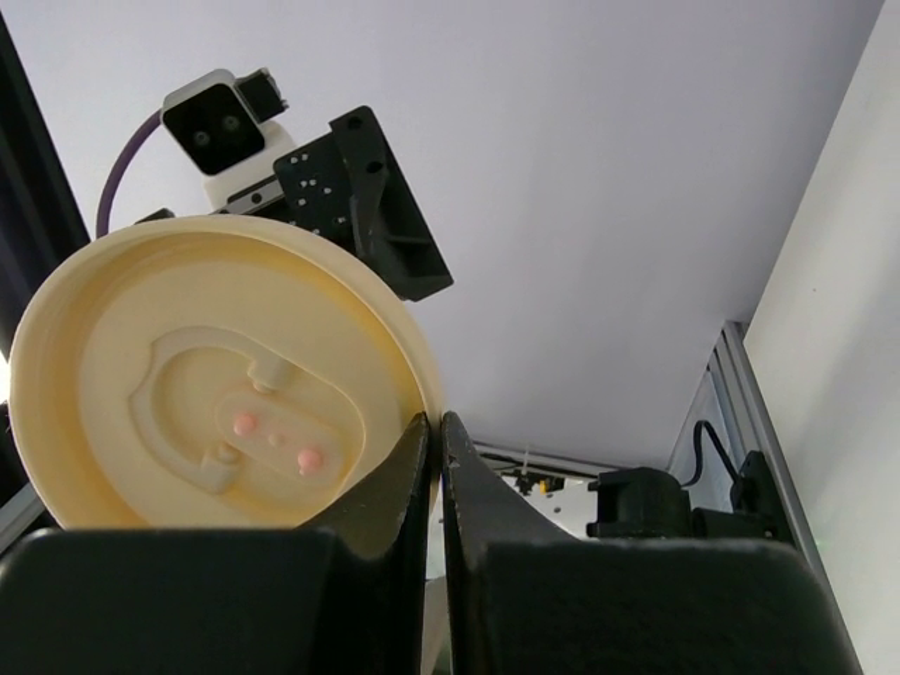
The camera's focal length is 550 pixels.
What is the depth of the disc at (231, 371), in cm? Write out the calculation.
Physical size ≈ 11.1 cm
Opposite edges: (11, 373), (436, 370)
Apparent size = sqrt((436 - 11)^2 + (373 - 370)^2) = 425 px
Depth = focal length * physical size / apparent size = 550 * 11.1 / 425 = 14.4 cm
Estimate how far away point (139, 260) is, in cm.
14.4
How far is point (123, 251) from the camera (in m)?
0.140
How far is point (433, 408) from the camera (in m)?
0.143
